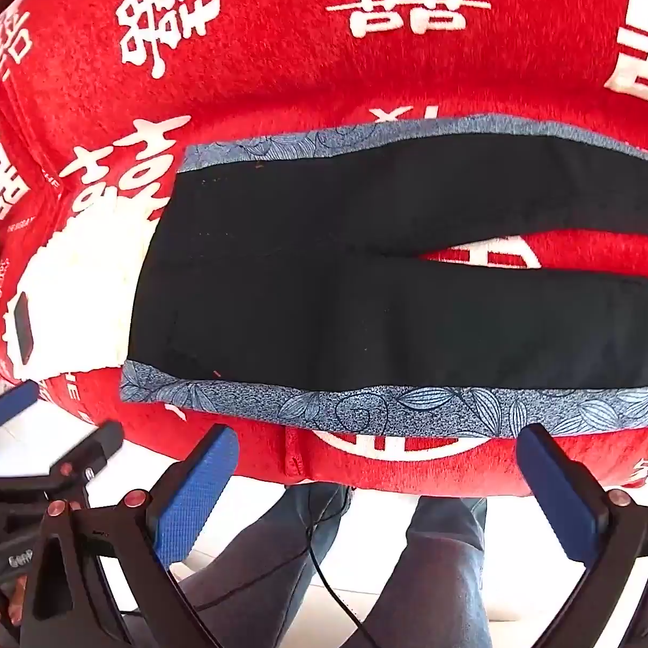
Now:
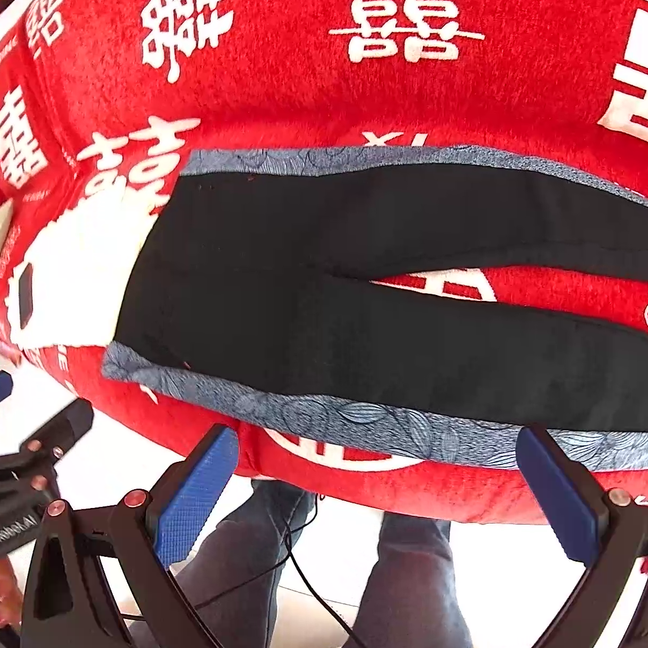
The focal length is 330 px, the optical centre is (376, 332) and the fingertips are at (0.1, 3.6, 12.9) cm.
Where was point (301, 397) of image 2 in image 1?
[357, 392]
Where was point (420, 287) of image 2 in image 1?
[465, 260]
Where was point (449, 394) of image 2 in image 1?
[512, 367]
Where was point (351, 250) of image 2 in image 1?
[383, 228]
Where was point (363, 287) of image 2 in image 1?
[406, 264]
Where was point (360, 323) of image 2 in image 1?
[410, 303]
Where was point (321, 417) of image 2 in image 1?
[380, 410]
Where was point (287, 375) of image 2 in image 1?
[336, 369]
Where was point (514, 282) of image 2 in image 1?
[554, 247]
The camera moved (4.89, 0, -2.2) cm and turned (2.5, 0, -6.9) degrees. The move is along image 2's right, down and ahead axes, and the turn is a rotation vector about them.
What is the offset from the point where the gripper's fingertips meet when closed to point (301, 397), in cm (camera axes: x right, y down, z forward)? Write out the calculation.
Same point in image 1: (357, 392)
Lens distortion: small
With the camera's turn undone = (357, 392) rotated by (-2.5, 0, 6.9) degrees = (349, 404)
Disparity in x = 349 − 301 = 48 px
Pixels from centre = 349 − 376 = -27 px
Depth = (focal length × move right − pixels from centre × move ahead) / disparity = (330 × 4.89 − (-27) × (-2.2)) / 48 = (1613.7 − 59.4) / 48 = 1554.3 / 48 = 32.4 cm
Right of the camera ≈ -7.6 cm
Down from the camera ≈ 6.6 cm
Offset = (right, down, depth) − fingertips = (-7.6, 6.6, 32.4) − (0.1, 3.6, 12.9) = (-7.7, 3.0, 19.5) cm
Between the fingers? no
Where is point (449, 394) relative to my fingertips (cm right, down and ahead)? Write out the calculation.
Same point in image 1: (512, 367)
Lens distortion: too large to triangulate
Depth by eye ≈ 29.8 cm
Right of the camera = (x − centre x) × depth / focal length = (449 − 376) × 29.8 / 330 = 6.6 cm
Down from the camera = (y − centre y) × depth / focal length = (394 − 332) × 29.8 / 330 = 5.6 cm
Offset = (right, down, depth) − fingertips = (6.6, 5.6, 29.8) − (0.1, 3.6, 12.9) = (6.5, 2.0, 16.9) cm
Between the fingers? no
